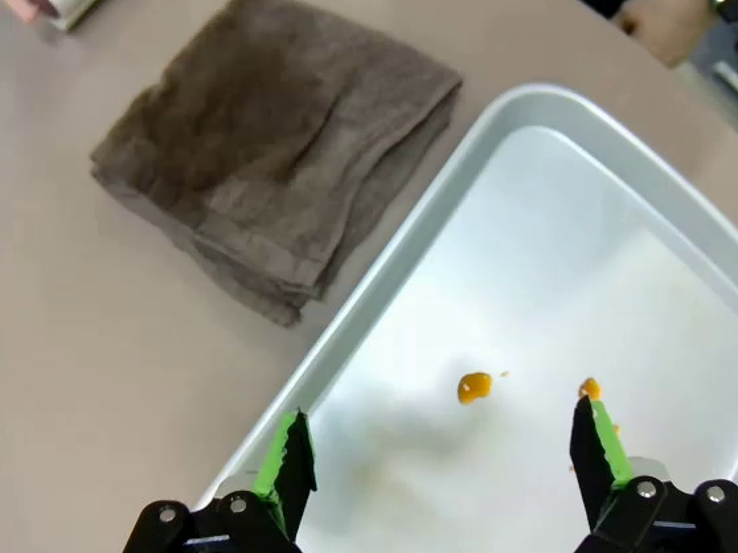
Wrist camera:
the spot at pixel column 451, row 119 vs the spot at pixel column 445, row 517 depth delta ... 1.5 inches
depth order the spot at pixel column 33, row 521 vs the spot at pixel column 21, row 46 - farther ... the spot at pixel column 21, row 46
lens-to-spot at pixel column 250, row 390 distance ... 9.4 inches
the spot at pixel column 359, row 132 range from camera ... 9.8 inches
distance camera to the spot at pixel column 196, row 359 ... 9.5 inches
